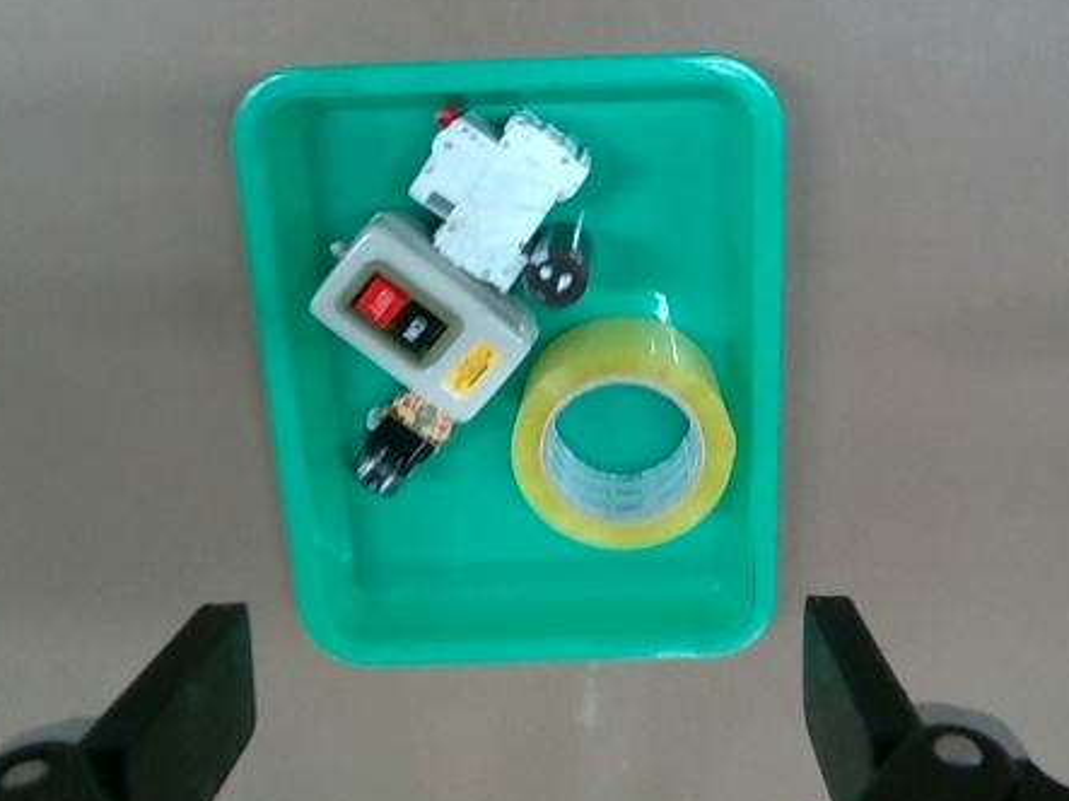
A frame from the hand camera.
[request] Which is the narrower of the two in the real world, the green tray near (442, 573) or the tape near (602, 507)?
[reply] tape
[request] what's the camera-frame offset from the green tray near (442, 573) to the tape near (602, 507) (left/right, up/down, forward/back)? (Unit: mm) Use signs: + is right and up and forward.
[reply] (+92, +53, -58)
